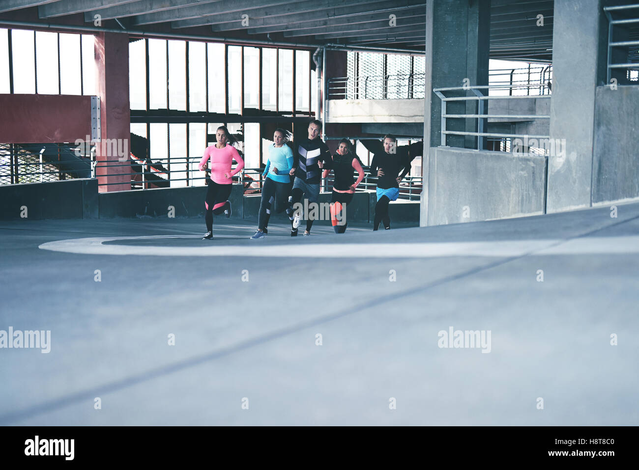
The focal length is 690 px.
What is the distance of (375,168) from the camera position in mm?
10062

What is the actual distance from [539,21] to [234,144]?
35.3 ft

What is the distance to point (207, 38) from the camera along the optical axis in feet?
74.1

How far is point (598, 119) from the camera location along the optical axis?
6.60m

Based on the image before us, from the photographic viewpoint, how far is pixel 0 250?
598 cm

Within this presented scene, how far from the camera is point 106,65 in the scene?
20.3 m

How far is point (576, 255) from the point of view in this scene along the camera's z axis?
3791 mm

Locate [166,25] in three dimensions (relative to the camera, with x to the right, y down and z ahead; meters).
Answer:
(-4.76, -6.54, 21.38)

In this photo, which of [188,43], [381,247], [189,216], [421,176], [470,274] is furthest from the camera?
[421,176]

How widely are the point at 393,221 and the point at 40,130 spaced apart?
35.6 ft

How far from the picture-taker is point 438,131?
35.2 ft

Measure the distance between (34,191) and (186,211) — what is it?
466 centimetres

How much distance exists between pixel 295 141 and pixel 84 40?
847cm

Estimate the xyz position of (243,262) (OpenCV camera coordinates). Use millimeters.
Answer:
(-478, 170, 4316)

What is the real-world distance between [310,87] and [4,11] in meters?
12.2

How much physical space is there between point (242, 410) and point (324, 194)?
19.5 m

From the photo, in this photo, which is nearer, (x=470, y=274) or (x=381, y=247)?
(x=470, y=274)

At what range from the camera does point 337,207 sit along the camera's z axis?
9984 millimetres

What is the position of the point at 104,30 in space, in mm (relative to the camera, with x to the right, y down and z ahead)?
(-6291, -5995, 20109)

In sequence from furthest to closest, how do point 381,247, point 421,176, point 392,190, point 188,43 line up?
point 421,176 > point 188,43 > point 392,190 > point 381,247

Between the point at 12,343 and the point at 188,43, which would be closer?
the point at 12,343

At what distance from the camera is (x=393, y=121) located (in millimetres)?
23766

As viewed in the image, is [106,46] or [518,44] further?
[518,44]
